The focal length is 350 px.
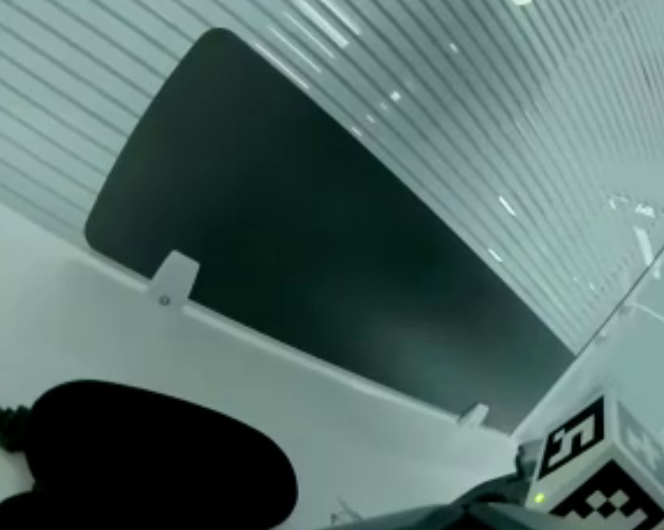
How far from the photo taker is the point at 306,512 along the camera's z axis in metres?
0.23

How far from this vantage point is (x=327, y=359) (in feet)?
1.46

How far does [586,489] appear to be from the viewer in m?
0.11

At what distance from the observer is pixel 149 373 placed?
27.2cm

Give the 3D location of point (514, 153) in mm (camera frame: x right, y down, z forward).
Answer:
(245, -169, 452)

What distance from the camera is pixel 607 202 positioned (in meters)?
0.51

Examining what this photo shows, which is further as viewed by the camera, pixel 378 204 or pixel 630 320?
pixel 630 320

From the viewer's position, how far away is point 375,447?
0.35m

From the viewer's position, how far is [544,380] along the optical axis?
1.904 feet

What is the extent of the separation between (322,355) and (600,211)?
538 millimetres

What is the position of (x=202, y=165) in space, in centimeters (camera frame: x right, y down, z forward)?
(-11.9, -9.1, 33.7)

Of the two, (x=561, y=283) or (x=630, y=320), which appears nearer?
(x=561, y=283)

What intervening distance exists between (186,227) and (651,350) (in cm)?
115.6

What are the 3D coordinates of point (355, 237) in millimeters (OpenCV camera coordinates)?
(24, -31, 396)

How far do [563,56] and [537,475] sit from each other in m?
0.55

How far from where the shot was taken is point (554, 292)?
1.811 ft

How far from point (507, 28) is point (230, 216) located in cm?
40.4

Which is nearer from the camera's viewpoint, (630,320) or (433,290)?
(433,290)

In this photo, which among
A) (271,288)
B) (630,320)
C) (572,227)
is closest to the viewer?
(271,288)

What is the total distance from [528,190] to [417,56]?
0.820ft

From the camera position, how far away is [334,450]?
31.4 cm

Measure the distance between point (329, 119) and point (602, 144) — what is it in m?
0.46

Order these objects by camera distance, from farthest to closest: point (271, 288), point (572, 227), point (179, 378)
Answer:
1. point (572, 227)
2. point (271, 288)
3. point (179, 378)
